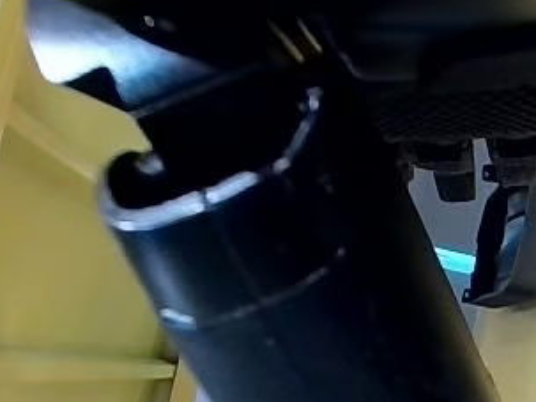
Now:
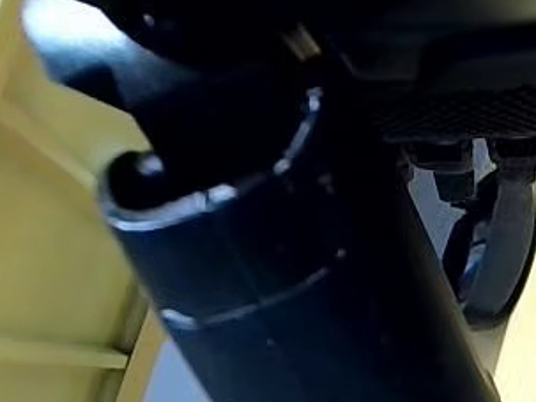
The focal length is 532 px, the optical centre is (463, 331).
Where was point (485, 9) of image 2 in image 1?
on the gripper
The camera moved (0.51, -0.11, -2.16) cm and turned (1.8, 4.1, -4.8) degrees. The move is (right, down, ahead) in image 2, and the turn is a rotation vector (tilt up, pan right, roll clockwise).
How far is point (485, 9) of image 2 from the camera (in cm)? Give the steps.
Same point in image 1: it moves with the camera, so can't triangulate
Estimated depth ≈ 4.8 cm
